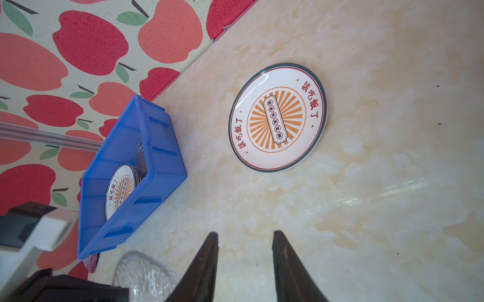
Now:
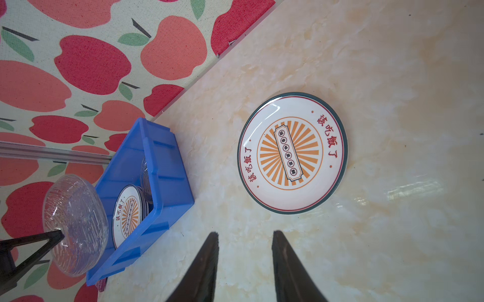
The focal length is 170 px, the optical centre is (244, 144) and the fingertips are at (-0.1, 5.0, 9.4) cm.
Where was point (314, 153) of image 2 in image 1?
[298, 117]
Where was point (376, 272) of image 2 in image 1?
[350, 215]
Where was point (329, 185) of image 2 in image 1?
[310, 142]
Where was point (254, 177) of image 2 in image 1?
[244, 144]
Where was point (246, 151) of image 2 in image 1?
[237, 121]
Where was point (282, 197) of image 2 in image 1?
[269, 159]
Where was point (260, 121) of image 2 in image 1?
[250, 93]
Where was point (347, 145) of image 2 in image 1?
[327, 105]
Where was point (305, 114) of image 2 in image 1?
[291, 83]
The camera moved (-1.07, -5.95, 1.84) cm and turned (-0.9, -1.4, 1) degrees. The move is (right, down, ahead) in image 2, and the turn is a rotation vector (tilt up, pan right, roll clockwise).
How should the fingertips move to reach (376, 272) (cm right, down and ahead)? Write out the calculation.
In image 1: (350, 215)
Lens distortion: small
Corrected for the turn = (350, 215) rotated by (0.9, 1.4, -1) degrees = (356, 211)
Shift in y = 211 − 272 = -61 px
Pixels from centre = 211 − 144 = 67 px
Depth = (focal length × move down − pixels from centre × move ahead) ÷ shift = (170 × (-5.95) − 67 × 1.84) ÷ (-61) = (-1011.5 − 123.28) ÷ (-61) = -1134.78 ÷ (-61) = 18.6 cm
Right of the camera ≈ 14.5 cm
Down from the camera ≈ 13.3 cm
From the fingertips = (right, down, depth) − fingertips = (14.5, 13.3, 18.6) − (-0.1, 5.0, 9.4) = (14.6, 8.3, 9.2) cm
Between the fingers? no
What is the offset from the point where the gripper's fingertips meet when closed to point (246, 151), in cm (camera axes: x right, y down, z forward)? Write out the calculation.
In image 1: (237, 121)
Lens distortion: small, but non-square pixels can throw off triangulation
Depth ≈ 32.0 cm
Right of the camera = (x − centre x) × depth ÷ focal length = (246 − 244) × 32.0 ÷ 170 = 0.4 cm
Down from the camera = (y − centre y) × depth ÷ focal length = (151 − 144) × 32.0 ÷ 170 = 1.3 cm
From the fingertips = (right, down, depth) − fingertips = (0.4, 1.3, 32.0) − (-0.1, 5.0, 9.4) = (0.5, -3.7, 22.6) cm
Between the fingers? no
